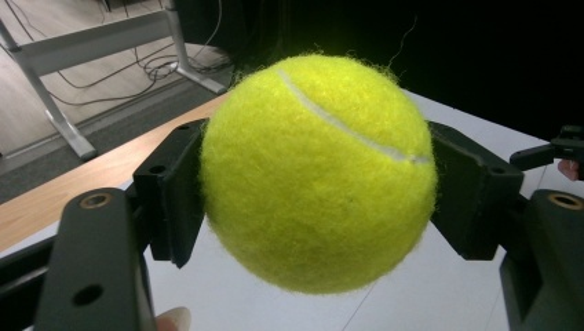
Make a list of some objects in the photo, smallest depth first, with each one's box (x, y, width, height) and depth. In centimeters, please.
- white metal table frame: [0, 1, 226, 160]; 135.1 cm
- black cable: [145, 55, 33, 25]; 203.2 cm
- black cable: [189, 57, 44, 17]; 206.1 cm

